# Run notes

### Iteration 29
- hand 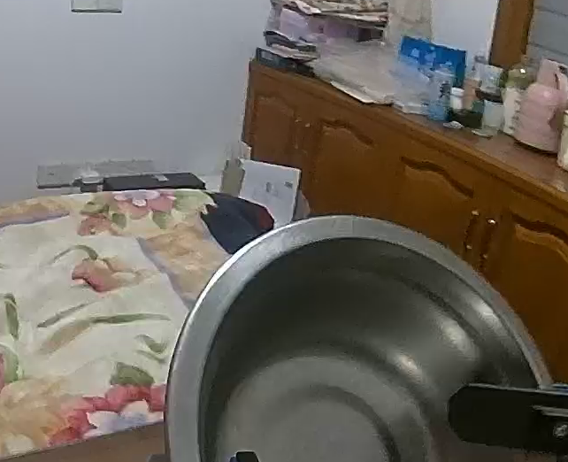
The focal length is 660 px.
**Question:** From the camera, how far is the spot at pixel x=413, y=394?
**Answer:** ~20.9 centimeters.

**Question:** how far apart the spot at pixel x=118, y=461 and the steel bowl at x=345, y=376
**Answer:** ~24.6 centimeters.

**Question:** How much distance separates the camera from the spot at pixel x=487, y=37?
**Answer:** ~196.0 centimeters.

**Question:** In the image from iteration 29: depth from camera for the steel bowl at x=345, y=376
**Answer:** ~20.4 centimeters.

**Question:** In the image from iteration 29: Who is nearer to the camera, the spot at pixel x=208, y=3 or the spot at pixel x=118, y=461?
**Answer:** The spot at pixel x=118, y=461.


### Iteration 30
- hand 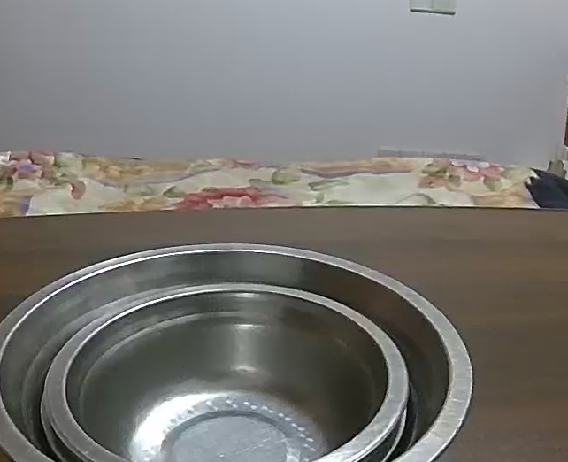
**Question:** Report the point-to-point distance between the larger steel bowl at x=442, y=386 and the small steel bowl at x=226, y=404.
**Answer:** ~10.0 centimeters.

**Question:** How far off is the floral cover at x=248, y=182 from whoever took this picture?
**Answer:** ~150.1 centimeters.

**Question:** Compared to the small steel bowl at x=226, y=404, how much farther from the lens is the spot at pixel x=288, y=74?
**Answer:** ~200.4 centimeters.

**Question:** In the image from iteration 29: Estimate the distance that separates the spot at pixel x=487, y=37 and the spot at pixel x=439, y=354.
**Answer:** ~196.5 centimeters.

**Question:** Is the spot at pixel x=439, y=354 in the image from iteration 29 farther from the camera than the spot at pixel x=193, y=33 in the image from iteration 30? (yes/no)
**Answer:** No.

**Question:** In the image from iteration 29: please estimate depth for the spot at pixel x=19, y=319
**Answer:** ~100.4 centimeters.

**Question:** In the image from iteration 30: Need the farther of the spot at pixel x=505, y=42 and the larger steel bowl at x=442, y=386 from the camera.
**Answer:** The spot at pixel x=505, y=42.

